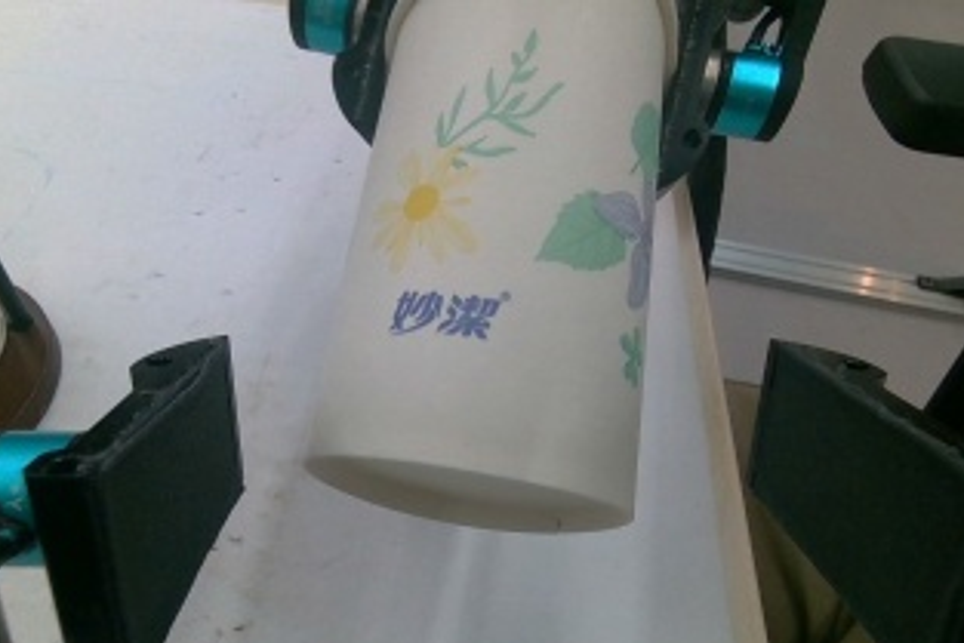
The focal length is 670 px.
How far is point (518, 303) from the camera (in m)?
0.09
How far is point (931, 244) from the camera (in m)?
1.22
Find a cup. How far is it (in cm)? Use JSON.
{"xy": [497, 278], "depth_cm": 9.1}
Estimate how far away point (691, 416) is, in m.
0.25
